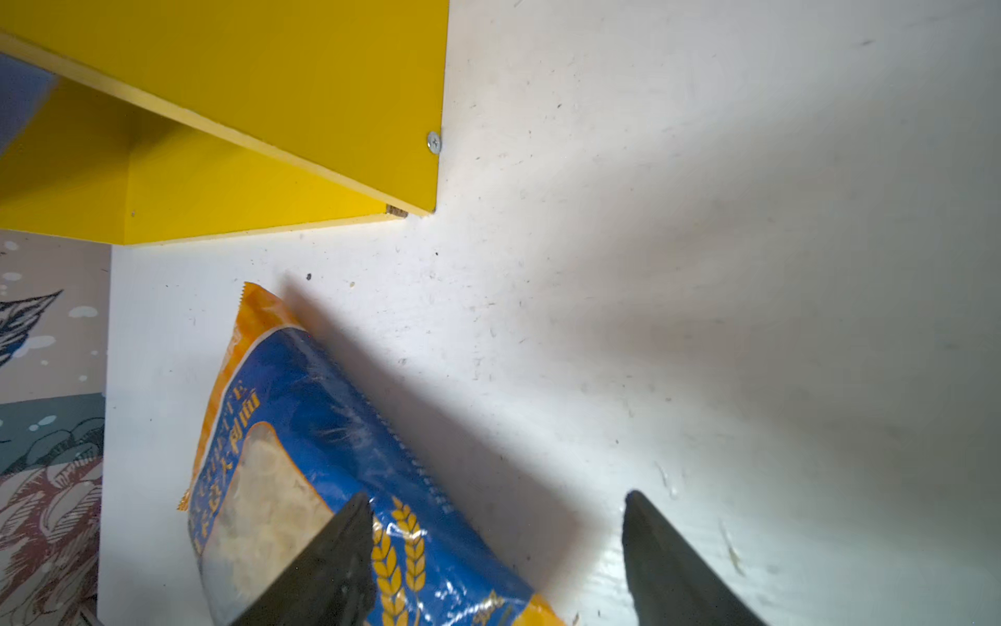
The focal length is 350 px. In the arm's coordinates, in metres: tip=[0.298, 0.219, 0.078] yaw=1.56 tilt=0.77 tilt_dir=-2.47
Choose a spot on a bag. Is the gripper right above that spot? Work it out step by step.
Bag: pixel (297, 444)
Going straight down, the gripper lands at: (576, 447)
Gap right in the picture ≈ -0.122 m
Gap up in the picture ≈ -0.002 m
Picture right, in the arm's axes = (cos(yaw), sin(yaw)) = (cos(1.56), sin(1.56)) = (0.011, 1.000)
Picture up, in the arm's axes = (-sin(yaw), cos(yaw)) = (-1.000, 0.011)
Move = gap right × picture right + gap up × picture up = -0.122 × (0.011, 1.000) + (-0.002) × (-1.000, 0.011) = (0.001, -0.122) m
Target = tip + move = (0.298, 0.219) + (0.001, -0.122) = (0.299, 0.097) m
Length of the move = √(0.001² + (-0.122)²) = 0.122 m
Lined up (within 0.02 m)? 0.122 ≥ 0.02, so no
